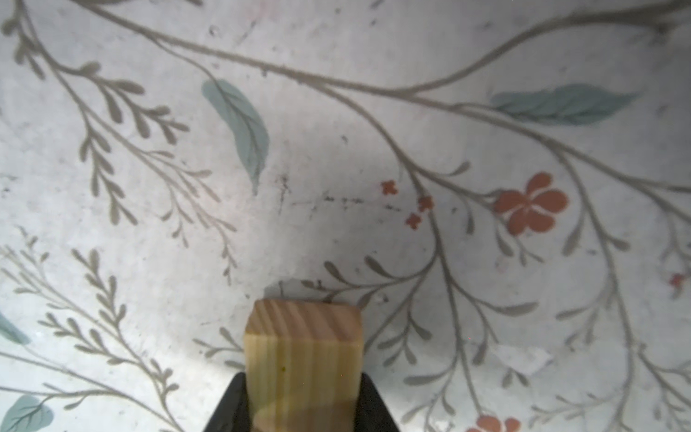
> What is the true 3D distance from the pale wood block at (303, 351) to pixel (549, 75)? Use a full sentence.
The estimated distance from pixel (549, 75) to the pale wood block at (303, 351) is 8.0 centimeters.
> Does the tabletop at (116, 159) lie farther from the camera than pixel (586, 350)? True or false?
False
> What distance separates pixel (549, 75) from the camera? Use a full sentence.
Along the camera's viewing axis, pixel (549, 75) is 7.3 centimeters out.
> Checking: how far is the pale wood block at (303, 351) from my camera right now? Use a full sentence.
The pale wood block at (303, 351) has a depth from the camera of 7.5 centimeters.
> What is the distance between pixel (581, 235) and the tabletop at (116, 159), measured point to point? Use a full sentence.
The 3D distance between pixel (581, 235) and the tabletop at (116, 159) comes to 11.9 centimeters.
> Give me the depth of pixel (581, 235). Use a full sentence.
As far as I can tell, pixel (581, 235) is 8.6 centimeters from the camera.
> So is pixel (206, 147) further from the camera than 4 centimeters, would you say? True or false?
True
